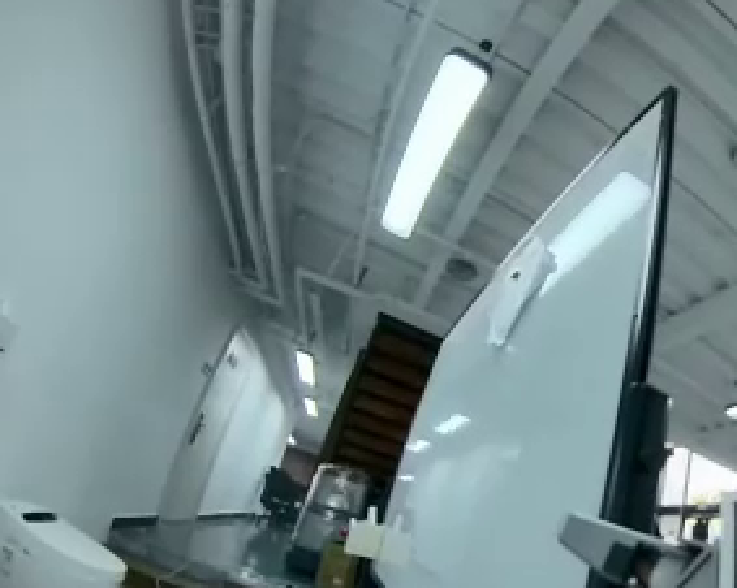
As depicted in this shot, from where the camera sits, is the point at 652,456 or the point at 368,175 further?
the point at 368,175

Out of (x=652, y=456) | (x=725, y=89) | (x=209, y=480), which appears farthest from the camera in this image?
(x=209, y=480)

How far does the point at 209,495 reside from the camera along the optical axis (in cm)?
411.3

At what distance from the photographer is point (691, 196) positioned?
61.00 inches

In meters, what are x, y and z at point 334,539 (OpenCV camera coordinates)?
(-0.440, 2.021, 3.105)

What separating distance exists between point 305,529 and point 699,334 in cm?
352.5

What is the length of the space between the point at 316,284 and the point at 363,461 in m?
1.864

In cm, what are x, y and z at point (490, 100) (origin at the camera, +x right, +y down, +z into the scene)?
(48.1, -91.6, 181.8)

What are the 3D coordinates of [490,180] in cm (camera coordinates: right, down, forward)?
(57.1, -59.4, 202.2)

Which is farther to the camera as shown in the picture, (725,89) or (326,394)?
(326,394)

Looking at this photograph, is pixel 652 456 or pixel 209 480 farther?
pixel 209 480

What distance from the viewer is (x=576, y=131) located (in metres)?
1.687

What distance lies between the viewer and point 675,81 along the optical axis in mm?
1267

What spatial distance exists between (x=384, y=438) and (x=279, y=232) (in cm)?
223.1

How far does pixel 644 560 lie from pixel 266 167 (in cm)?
252.3

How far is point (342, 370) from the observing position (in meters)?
4.777

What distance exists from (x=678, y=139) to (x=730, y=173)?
296 mm

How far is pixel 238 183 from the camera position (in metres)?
2.581

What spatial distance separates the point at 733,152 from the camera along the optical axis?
127.7 centimetres

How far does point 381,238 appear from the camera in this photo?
2.990 m

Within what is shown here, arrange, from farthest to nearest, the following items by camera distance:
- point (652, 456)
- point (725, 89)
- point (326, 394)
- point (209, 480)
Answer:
1. point (326, 394)
2. point (209, 480)
3. point (725, 89)
4. point (652, 456)

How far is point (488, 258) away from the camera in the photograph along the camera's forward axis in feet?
8.737

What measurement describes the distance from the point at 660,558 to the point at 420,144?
6.115 feet
